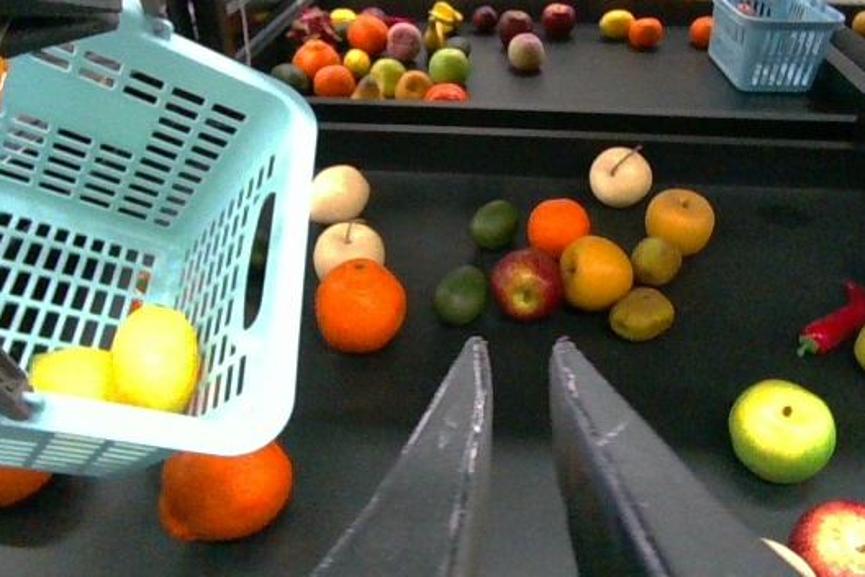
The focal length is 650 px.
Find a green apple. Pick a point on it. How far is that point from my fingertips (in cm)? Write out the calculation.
Where the fingertips would meet: pixel (512, 364), depth ≈ 10.0 cm
Green apple: pixel (780, 428), depth ≈ 55.1 cm
Ahead = object depth - fingertip depth = 55.1 - 10.0 = 45.1 cm
Right of the fingertips ≈ 26.4 cm
Down from the fingertips ≈ 15.7 cm
Straight-line distance = √(ahead² + right² + down²) = √(45.1² + 26.4² + 15.7²) = 54.6 cm
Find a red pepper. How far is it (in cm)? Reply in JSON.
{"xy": [833, 323], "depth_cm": 70.6}
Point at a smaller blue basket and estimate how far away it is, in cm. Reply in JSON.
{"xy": [772, 38], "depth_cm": 131.2}
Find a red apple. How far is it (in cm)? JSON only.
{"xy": [526, 284], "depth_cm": 72.1}
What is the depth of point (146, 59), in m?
0.453
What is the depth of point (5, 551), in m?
0.513
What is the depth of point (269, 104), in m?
0.489
